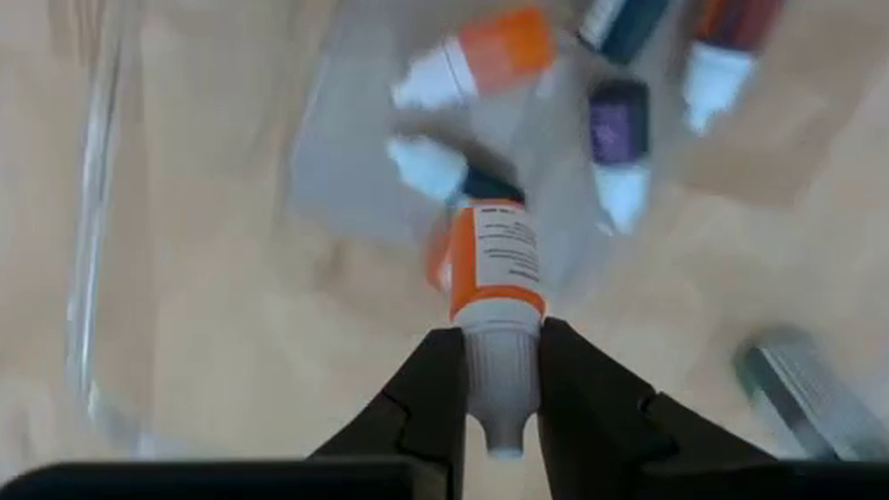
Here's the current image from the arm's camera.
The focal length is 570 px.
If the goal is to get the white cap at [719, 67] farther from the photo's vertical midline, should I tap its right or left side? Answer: left
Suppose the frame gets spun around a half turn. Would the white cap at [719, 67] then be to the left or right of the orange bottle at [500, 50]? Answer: left
